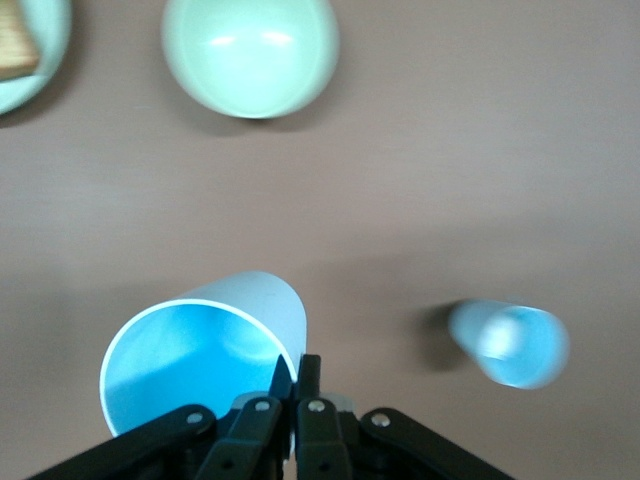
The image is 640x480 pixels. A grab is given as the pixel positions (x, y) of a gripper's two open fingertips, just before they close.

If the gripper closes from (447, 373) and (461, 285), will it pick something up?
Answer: No

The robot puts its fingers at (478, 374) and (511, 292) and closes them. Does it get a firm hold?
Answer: Yes

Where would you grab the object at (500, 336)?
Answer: [[474, 371], [517, 294]]

